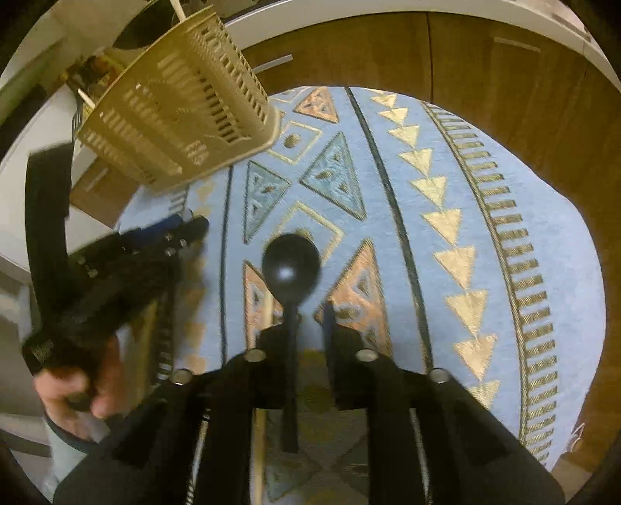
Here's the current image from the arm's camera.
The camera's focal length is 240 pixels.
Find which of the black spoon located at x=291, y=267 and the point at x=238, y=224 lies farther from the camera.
The point at x=238, y=224

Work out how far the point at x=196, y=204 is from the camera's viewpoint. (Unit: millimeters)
215 millimetres

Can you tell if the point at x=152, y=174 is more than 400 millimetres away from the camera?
No

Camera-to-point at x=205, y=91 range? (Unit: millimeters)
138 millimetres

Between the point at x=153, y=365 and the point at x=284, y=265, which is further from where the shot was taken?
The point at x=153, y=365

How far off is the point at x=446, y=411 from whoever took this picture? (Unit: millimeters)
50 millimetres

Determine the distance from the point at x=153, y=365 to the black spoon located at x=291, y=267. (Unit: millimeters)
169 millimetres

